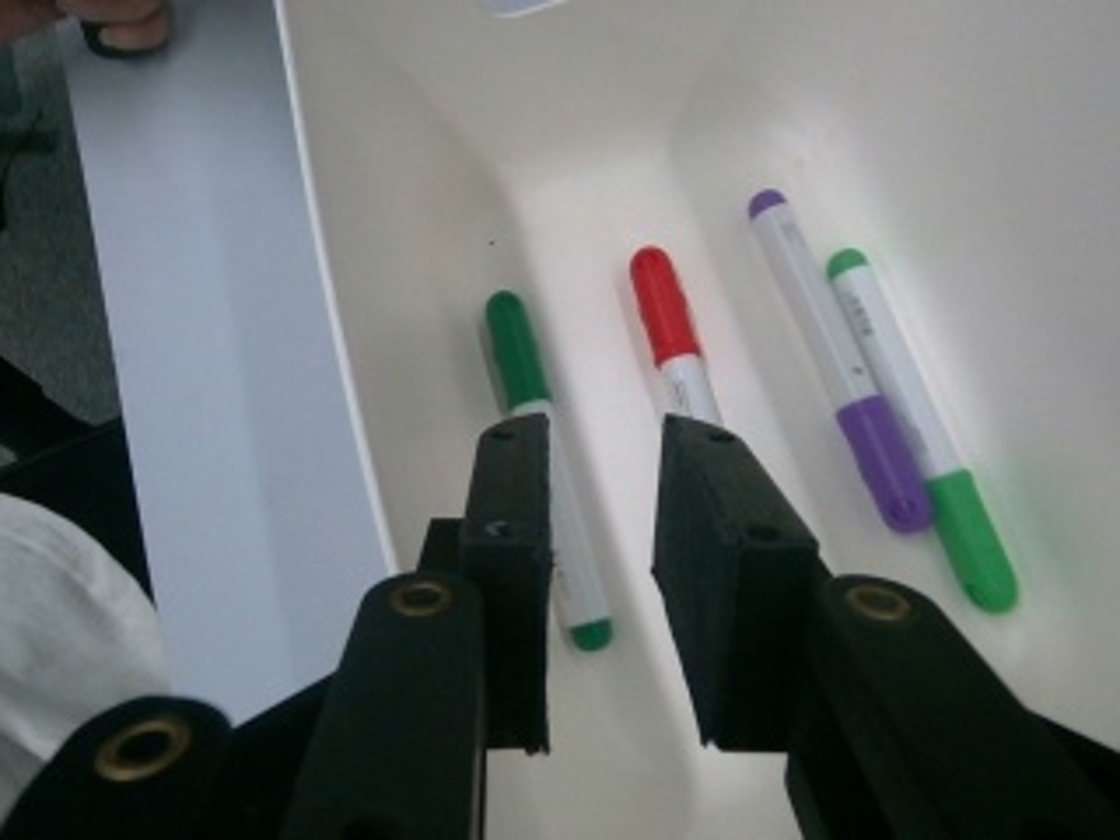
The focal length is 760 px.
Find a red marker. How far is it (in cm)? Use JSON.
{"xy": [656, 278], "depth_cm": 28.1}
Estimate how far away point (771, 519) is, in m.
0.076
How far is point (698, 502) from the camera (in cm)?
8.4
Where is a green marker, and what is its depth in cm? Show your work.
Position in the image: (964, 523)
Opposite edges: (844, 250), (1000, 609)
Apparent size = √((1000 − 844)² + (609 − 250)²) = 391 px
Physical size ≈ 13.3 cm
Distance = focal length × physical size ÷ apparent size = 760 × 13.3 ÷ 391 = 25.9 cm
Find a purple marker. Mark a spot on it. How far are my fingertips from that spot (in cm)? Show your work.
Where the fingertips would meet: pixel (588, 464), depth ≈ 11.2 cm
Purple marker: pixel (866, 414), depth ≈ 25.8 cm
Forward = object depth − fingertip depth = 25.8 − 11.2 = 14.6 cm
Right of the fingertips ≈ 10.6 cm
Down from the fingertips ≈ -0.8 cm
Distance = √(forward² + right² + down²) = √(14.6² + 10.6² + (-0.8)²) = 18.1 cm
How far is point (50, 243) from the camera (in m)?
1.170
